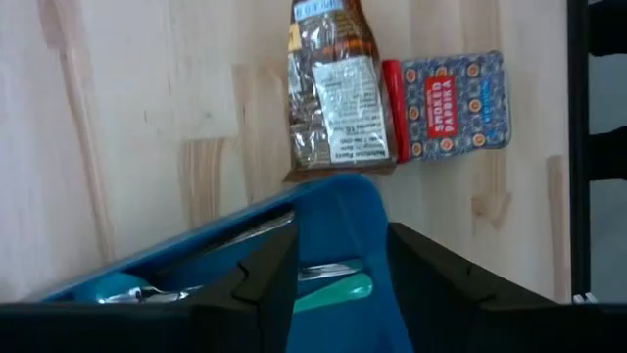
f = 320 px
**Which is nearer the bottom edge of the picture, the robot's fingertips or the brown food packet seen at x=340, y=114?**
The robot's fingertips

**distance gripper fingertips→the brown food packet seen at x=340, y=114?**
10.4 cm

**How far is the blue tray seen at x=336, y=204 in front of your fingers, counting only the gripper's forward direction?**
11.6 cm

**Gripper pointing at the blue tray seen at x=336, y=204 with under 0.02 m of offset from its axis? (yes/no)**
No

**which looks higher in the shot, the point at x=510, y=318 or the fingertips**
The fingertips

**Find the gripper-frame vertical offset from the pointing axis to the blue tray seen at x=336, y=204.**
Down 4.1 cm

